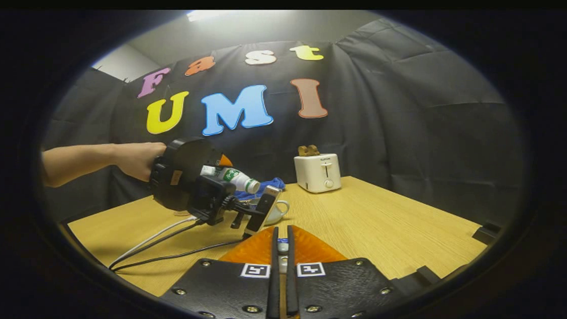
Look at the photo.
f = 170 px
### Which one is closer to the lens, the spot at pixel (392, 148) or the spot at pixel (220, 66), in this image?
(A) the spot at pixel (220, 66)
(B) the spot at pixel (392, 148)
(B)

### Measure the spot at pixel (392, 148) to the spot at pixel (402, 137), straight line.
(A) 8 cm
(B) 16 cm
(A)

### how far away is the spot at pixel (295, 170) from the camera in this shot
(A) 151 cm
(B) 21 cm
(C) 41 cm
(D) 78 cm
(D)

### Which object, the spot at pixel (262, 107) or the spot at pixel (334, 188), has more distance to the camera?
(A) the spot at pixel (262, 107)
(B) the spot at pixel (334, 188)
(A)

### What's the z-distance of the spot at pixel (394, 95) from the camera?
(A) 85 cm
(B) 58 cm
(B)

### depth from camera for the spot at pixel (402, 137)
(A) 61 cm
(B) 110 cm
(C) 34 cm
(A)

### How far is it from the spot at pixel (262, 107) over to the spot at pixel (295, 170)?
(A) 37 cm
(B) 73 cm
(C) 19 cm
(A)

